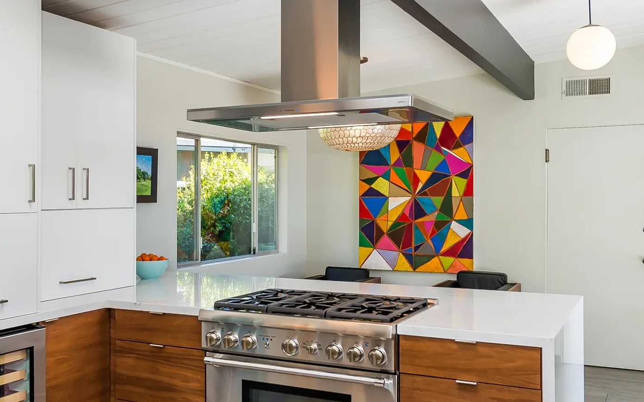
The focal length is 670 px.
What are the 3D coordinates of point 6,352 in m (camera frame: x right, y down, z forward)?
(-1.28, 0.62, 2.62)

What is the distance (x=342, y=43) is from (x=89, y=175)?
133 cm

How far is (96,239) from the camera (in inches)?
124

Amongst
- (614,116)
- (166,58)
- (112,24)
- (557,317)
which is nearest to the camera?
(557,317)

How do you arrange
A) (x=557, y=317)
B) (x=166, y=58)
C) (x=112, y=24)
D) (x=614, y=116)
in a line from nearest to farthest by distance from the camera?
1. (x=557, y=317)
2. (x=112, y=24)
3. (x=166, y=58)
4. (x=614, y=116)

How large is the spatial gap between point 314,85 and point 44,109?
46.8 inches

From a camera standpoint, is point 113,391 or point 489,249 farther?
point 489,249

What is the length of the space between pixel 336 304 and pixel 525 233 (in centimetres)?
345

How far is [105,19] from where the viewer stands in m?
3.61

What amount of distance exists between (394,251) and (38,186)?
13.5 ft

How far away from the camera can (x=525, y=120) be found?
5.94 meters

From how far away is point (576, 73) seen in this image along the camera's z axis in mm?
5765

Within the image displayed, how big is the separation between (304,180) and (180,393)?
3.96m

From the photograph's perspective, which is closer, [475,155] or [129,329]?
[129,329]

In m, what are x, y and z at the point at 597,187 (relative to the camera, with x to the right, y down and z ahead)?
(2.27, -0.10, 5.70)

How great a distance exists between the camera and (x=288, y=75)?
299 cm

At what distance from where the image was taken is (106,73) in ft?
10.7

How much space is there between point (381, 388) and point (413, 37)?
2.87 metres

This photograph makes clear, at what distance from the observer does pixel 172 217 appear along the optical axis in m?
4.76

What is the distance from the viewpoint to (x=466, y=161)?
6.14 meters

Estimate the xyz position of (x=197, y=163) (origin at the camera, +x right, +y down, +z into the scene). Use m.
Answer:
(-0.97, -0.29, 5.17)

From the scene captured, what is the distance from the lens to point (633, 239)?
18.3 ft

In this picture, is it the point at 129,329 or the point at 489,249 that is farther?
the point at 489,249
